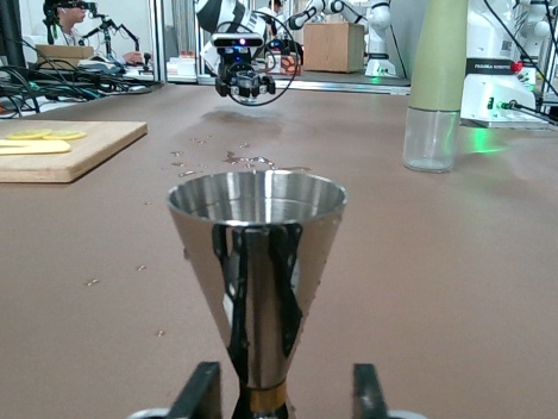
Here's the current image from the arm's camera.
Prompt: Please tell me the depth of the point at (503, 111) as seen from the camera.
Response: Around 1.037m.

Prompt: Please tell me the depth of the point at (69, 323) as seen from the camera.
Response: Around 0.272m.

Prompt: Please tell me the depth of the point at (133, 356) as seen from the camera.
Response: Around 0.243m.

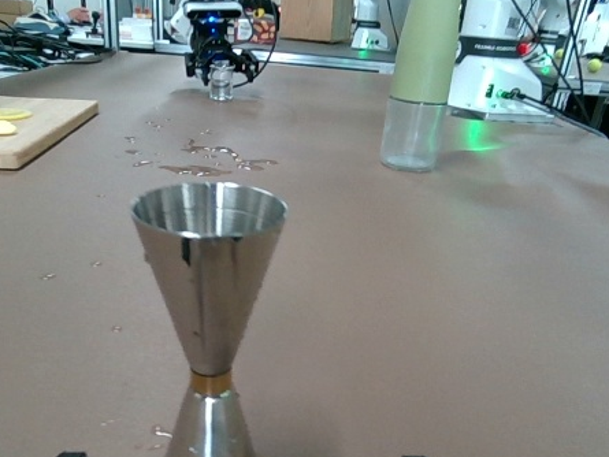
Prompt: Please tell me the depth of the point at (264, 141) as seen from the camera.
Response: Around 0.763m.

Prompt: Please tell me the depth of the point at (59, 47) as seen from the camera.
Response: Around 1.560m.

Prompt: Please tell me the depth of the point at (251, 353) as seen from the camera.
Response: Around 0.286m.

